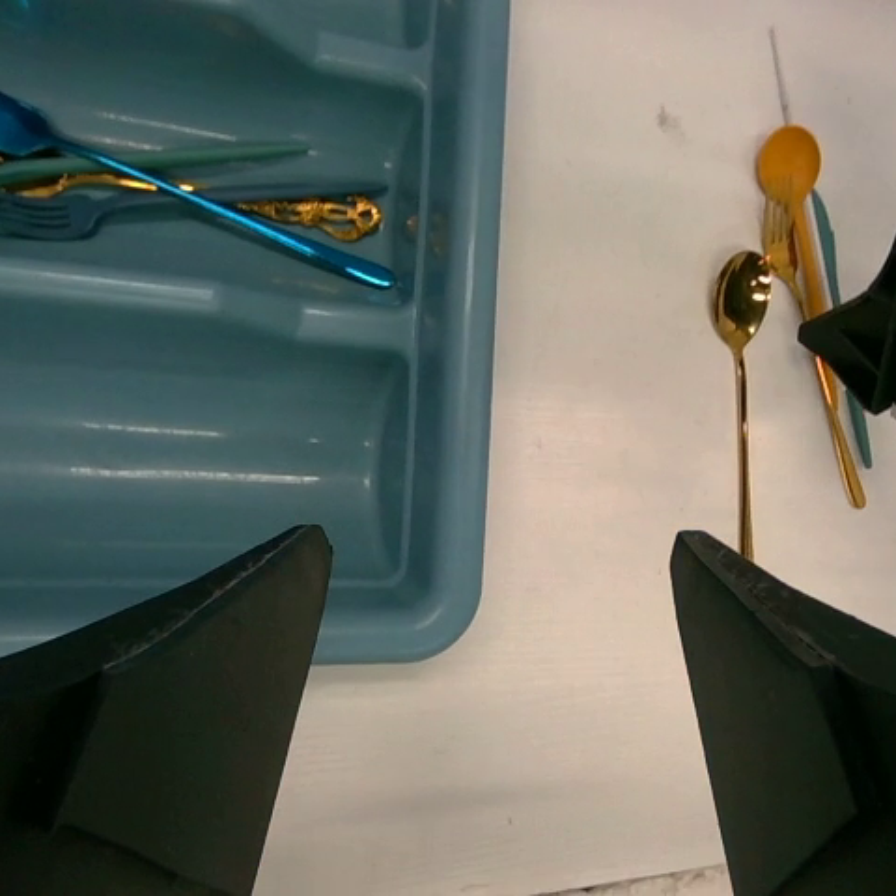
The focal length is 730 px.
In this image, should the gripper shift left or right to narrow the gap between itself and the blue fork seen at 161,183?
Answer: Left.
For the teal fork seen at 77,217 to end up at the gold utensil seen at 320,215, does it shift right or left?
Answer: Right.
